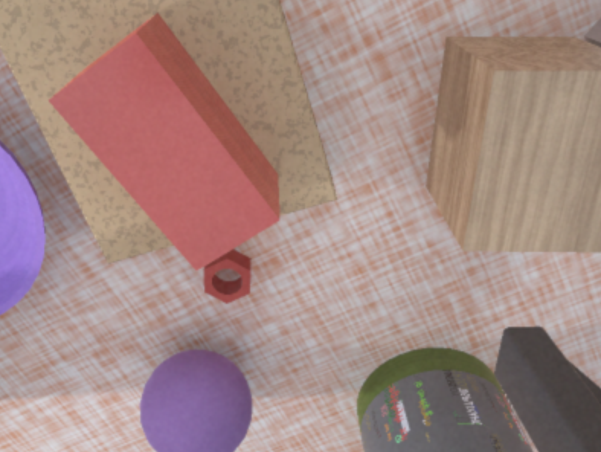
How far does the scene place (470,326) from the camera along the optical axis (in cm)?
27.7

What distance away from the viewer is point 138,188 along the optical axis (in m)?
0.175

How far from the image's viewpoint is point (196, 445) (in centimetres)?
23.9

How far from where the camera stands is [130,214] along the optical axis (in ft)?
0.714

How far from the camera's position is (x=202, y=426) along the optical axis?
0.238 meters

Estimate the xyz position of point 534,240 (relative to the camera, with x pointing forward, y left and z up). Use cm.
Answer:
(19.9, -7.4, -0.4)

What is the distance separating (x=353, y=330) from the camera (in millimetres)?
276

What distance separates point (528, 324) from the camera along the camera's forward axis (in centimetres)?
27.8

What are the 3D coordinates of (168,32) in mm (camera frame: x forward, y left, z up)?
(183, 41, 60)

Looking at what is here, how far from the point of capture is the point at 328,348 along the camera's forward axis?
0.280 metres

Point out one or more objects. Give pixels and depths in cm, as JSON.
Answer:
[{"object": "nut", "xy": [223, 286], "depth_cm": 25.6}, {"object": "ball", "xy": [196, 408], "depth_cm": 23.8}, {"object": "block", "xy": [173, 144], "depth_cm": 16.9}, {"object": "box", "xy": [203, 2], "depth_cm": 18.4}]
